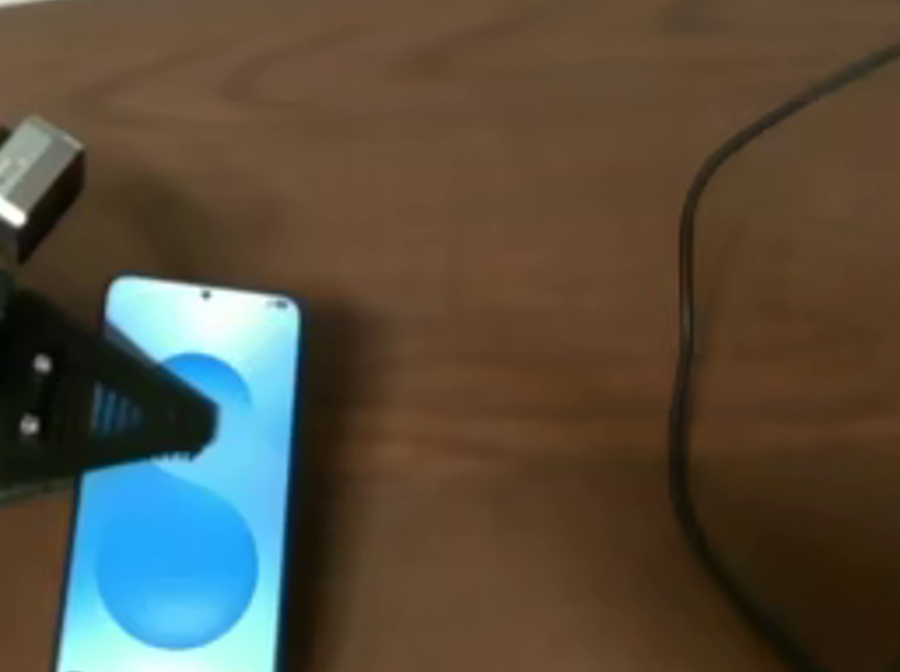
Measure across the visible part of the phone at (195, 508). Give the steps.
Actual span ≈ 6.9 cm
Opposite edges: (79, 501), (285, 515)
Span in pixels = sqrt((285 - 79)^2 + (515 - 501)^2) = 206 px
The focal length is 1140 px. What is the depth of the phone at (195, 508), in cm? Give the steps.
Depth = focal length * actual span / span in pixels = 1140 * 6.9 / 206 = 38.2 cm
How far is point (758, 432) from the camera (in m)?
0.435
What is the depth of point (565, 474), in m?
0.443
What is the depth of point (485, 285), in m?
0.510
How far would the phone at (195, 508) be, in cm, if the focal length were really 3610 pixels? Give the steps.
Depth = focal length * actual span / span in pixels = 3610 * 6.9 / 206 = 120.9 cm
